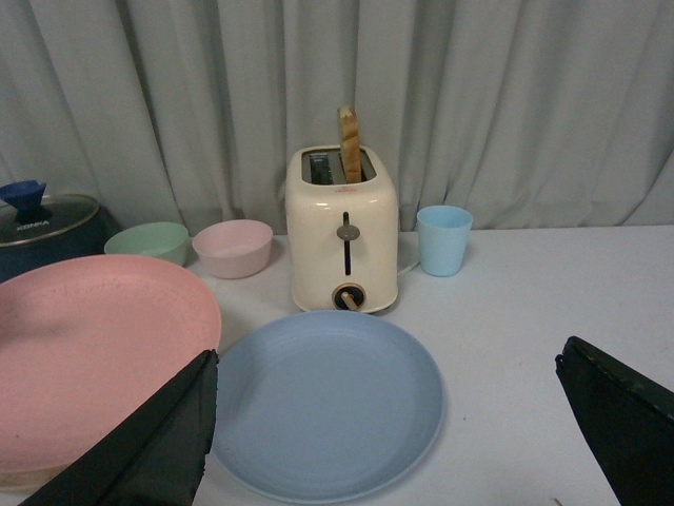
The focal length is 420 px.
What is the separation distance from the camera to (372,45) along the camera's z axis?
1.743ft

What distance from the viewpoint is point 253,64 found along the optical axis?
1.770ft

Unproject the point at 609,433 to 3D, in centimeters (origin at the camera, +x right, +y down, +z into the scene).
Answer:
(5.3, 3.4, 8.1)

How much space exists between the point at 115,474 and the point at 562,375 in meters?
0.095

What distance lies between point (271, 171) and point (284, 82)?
0.127 m

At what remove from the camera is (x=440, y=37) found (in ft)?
1.809

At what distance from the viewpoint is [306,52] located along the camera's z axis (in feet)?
1.774

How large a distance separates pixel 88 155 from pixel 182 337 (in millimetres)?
344

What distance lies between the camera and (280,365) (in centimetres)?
44.7

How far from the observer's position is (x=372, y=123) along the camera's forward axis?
0.586 meters

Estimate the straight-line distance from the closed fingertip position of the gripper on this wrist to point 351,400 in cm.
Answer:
32.8

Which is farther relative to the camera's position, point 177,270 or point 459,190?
point 459,190

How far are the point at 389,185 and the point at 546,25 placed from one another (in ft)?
1.028

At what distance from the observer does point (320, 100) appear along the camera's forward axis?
58.1 cm

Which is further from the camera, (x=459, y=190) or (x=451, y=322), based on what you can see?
(x=459, y=190)

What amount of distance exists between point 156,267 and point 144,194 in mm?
212

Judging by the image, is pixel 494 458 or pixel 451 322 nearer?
pixel 494 458

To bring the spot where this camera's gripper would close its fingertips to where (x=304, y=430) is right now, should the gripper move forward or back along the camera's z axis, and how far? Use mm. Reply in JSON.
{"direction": "forward", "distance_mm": 277}

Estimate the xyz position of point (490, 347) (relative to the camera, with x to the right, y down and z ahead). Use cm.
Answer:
(17.3, 10.1, 47.3)

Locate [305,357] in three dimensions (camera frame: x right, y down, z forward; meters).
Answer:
(-0.034, 0.109, 0.459)

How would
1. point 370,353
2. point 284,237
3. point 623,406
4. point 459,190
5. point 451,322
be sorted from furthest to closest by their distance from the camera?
point 284,237 → point 459,190 → point 451,322 → point 370,353 → point 623,406

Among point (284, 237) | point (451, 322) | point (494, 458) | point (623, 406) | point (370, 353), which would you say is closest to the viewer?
point (623, 406)

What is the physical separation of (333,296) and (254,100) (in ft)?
0.948

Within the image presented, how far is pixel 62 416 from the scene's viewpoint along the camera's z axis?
14.51 inches

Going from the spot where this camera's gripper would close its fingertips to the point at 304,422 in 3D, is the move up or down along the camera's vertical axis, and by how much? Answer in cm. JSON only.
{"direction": "down", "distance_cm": 12.9}

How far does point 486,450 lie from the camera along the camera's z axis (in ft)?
1.185

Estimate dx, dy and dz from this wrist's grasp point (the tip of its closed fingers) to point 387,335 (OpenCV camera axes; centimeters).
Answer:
(4.7, 6.4, 36.8)
